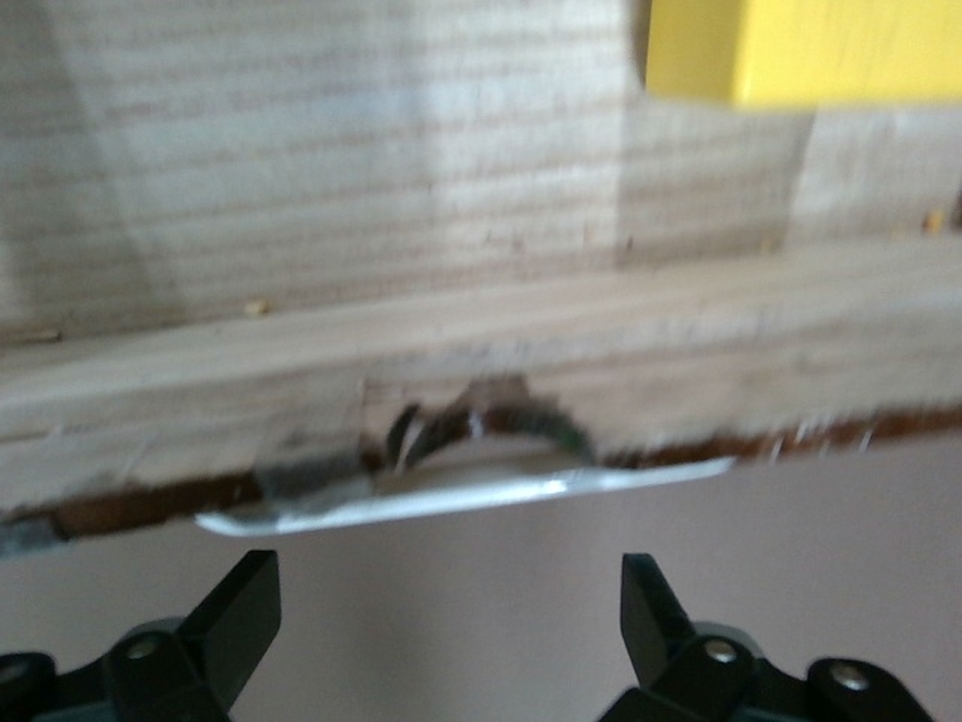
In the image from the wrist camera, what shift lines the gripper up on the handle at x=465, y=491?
right by 0.6 centimetres / up by 3.7 centimetres
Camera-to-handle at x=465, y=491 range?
13.2 centimetres
